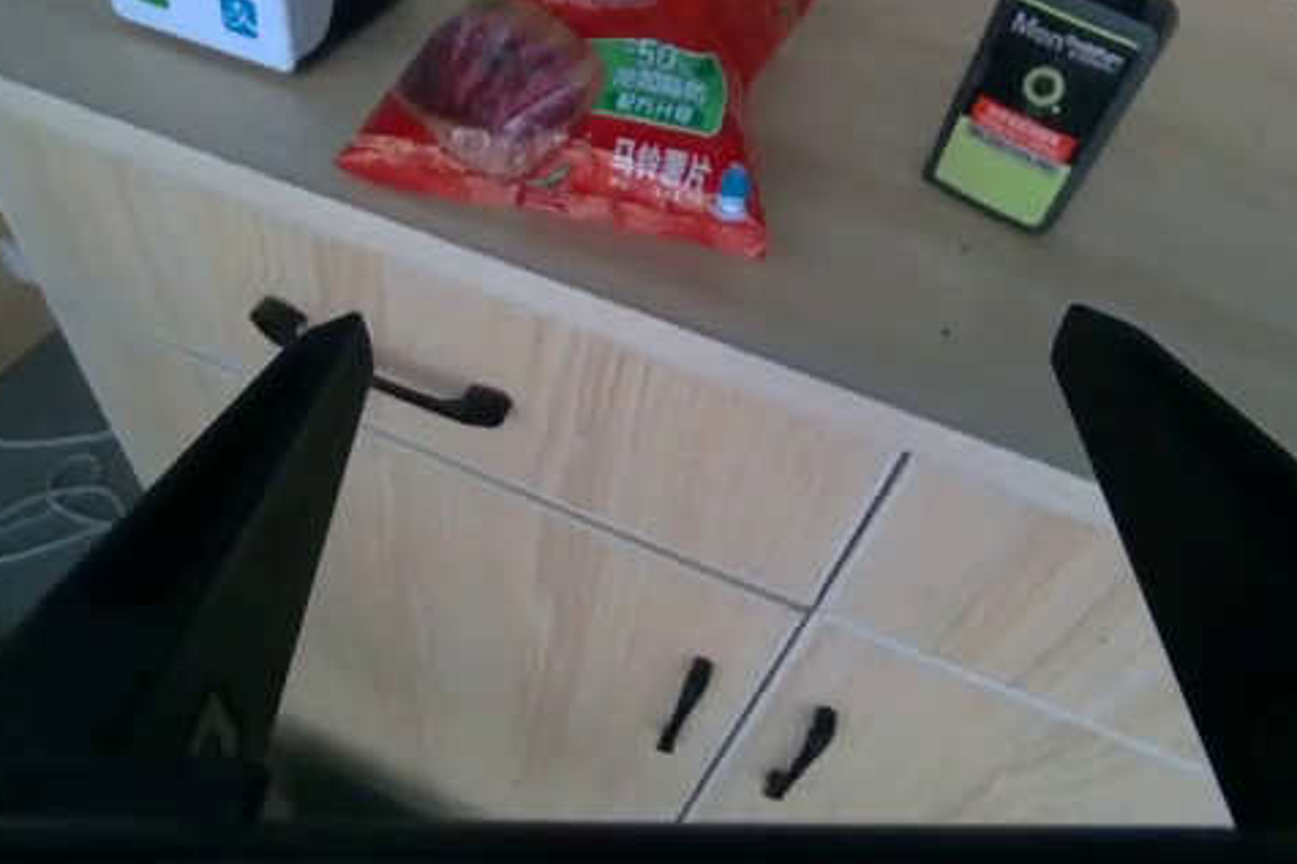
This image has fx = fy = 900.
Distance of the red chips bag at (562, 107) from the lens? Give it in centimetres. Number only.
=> 33.5
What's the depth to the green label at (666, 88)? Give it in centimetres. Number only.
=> 33.3
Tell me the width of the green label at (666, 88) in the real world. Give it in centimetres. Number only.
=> 4.6
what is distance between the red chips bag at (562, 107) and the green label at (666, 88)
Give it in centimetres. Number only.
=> 3.9
